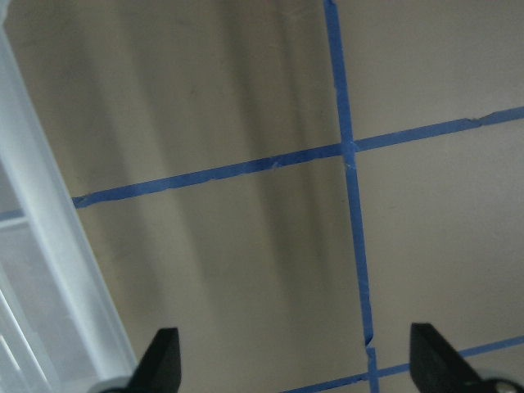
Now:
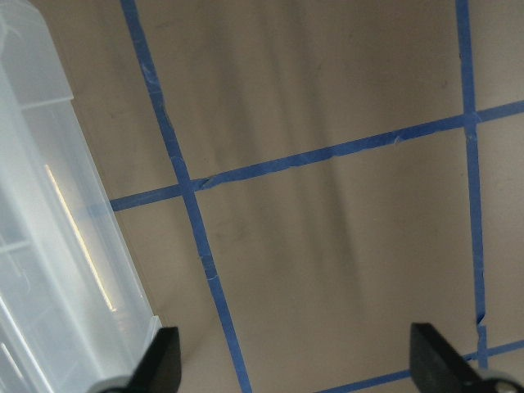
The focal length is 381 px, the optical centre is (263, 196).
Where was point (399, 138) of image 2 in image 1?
[277, 164]
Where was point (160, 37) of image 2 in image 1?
[25, 56]
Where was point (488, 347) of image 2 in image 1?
[378, 368]
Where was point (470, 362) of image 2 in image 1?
[360, 383]
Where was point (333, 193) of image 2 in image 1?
[213, 216]
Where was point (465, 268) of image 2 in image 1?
[350, 291]
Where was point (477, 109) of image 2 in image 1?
[355, 138]
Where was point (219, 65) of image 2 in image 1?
[87, 86]
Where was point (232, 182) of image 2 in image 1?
[108, 202]
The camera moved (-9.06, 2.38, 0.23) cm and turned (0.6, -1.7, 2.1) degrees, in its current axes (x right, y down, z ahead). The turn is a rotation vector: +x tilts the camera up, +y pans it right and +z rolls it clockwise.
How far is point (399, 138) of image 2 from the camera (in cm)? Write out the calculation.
In image 1: (277, 164)
Lens distortion: small
With the camera's turn undone = (277, 164) rotated by (-0.6, 1.7, -2.1) degrees = (287, 167)
Parallax in x = 287 − 399 = -112 px
Pixels from centre = 287 − 263 = 24 px
Depth = (focal length × move right − pixels from centre × move ahead) ÷ parallax = (381 × (-9.06) − 24 × 0.23) ÷ (-112) = (-3451.86 − 5.52) ÷ (-112) = -3457.38 ÷ (-112) = 30.9 cm
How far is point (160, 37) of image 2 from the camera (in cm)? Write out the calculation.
In image 1: (25, 56)
Lens distortion: small
With the camera's turn undone = (25, 56) rotated by (-0.6, 1.7, -2.1) degrees = (37, 71)
Parallax in x = 37 − 160 = -123 px
Pixels from centre = 37 − 263 = -226 px
Depth = (focal length × move right − pixels from centre × move ahead) ÷ parallax = (381 × (-9.06) − (-226) × 0.23) ÷ (-123) = (-3451.86 − (-51.98)) ÷ (-123) = -3399.88 ÷ (-123) = 27.6 cm
